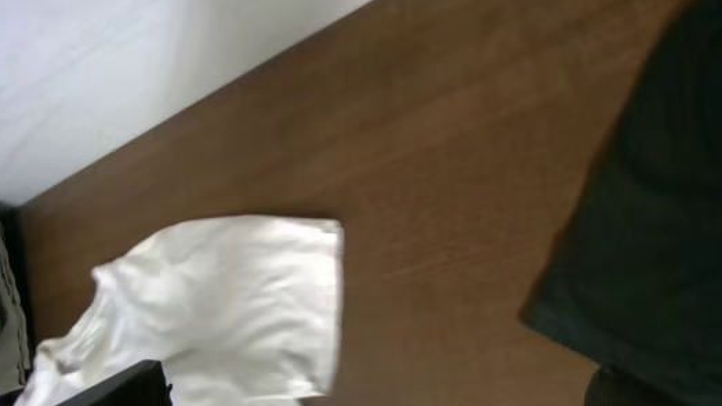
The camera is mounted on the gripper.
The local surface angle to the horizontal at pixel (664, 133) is 2 deg.
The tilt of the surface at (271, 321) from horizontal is 0 deg.
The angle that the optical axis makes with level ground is 60 deg.
